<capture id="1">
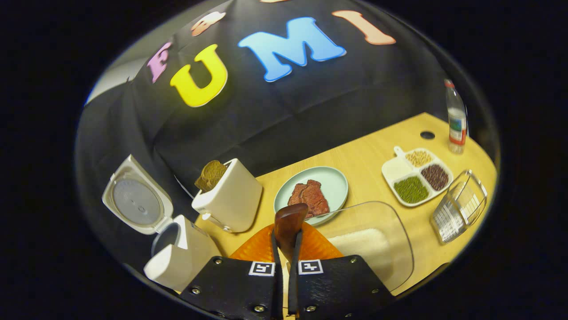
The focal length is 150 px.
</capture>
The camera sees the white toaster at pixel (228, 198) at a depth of thirty-five centimetres.
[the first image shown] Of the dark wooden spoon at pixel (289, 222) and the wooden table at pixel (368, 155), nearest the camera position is the dark wooden spoon.
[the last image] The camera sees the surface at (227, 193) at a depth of thirty-five centimetres.
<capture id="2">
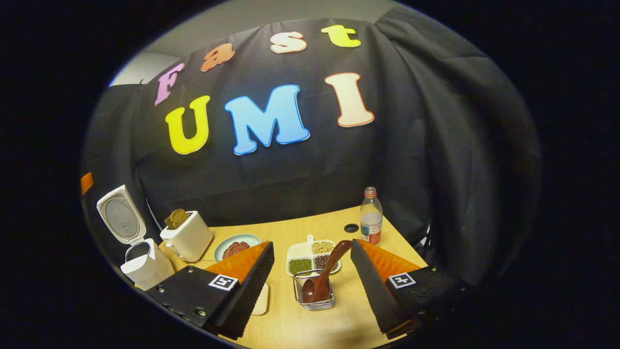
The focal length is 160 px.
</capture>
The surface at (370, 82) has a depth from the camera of fifty-nine centimetres.
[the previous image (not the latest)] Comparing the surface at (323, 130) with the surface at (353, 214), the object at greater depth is the surface at (323, 130).
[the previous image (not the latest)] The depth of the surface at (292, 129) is fifty-five centimetres.
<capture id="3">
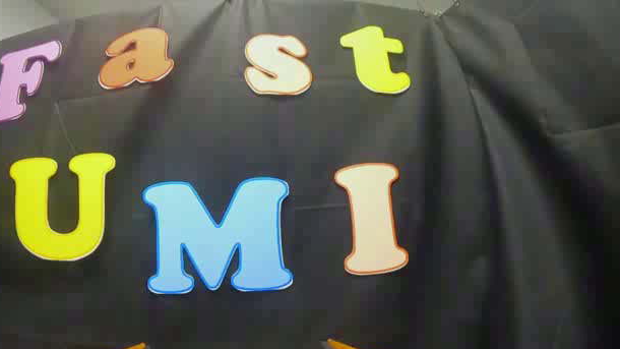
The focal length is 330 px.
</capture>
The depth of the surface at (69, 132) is seventy centimetres.
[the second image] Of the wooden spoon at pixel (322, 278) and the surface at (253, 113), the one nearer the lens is the wooden spoon at pixel (322, 278).
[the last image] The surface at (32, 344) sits fifty-two centimetres from the camera.
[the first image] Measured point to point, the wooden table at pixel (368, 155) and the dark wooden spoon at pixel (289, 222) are thirty-eight centimetres apart.
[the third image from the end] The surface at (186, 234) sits twenty-four centimetres from the camera.
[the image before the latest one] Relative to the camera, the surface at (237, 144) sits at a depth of sixty-three centimetres.
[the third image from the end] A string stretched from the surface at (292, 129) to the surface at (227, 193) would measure thirty-six centimetres.
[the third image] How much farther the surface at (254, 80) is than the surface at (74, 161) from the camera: twenty centimetres.
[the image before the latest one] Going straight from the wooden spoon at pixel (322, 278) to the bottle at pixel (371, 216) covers twenty-one centimetres.
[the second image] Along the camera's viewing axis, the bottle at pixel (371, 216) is thirty-six centimetres out.
